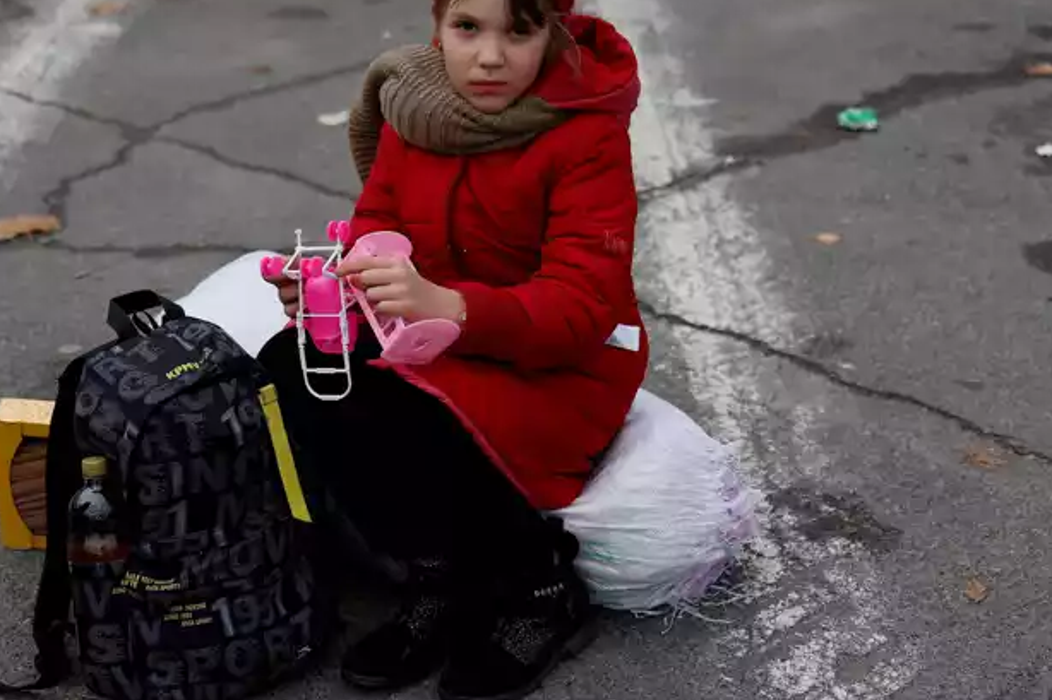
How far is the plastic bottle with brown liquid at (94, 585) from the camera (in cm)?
254.7
